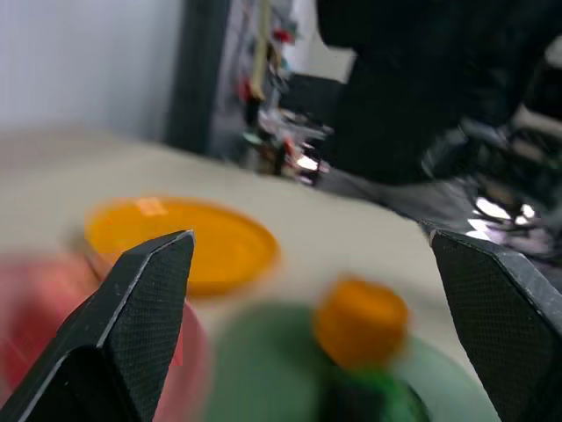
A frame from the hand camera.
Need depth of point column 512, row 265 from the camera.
2.8 inches

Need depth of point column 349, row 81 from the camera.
34.1 inches

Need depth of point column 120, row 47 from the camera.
34.0 inches

